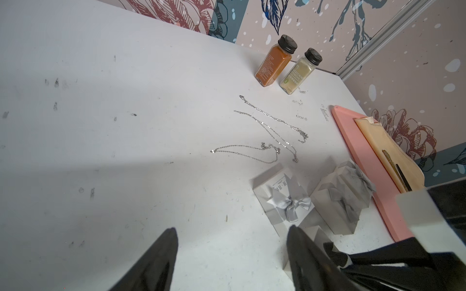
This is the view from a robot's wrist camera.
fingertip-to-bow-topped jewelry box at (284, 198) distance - 7in.
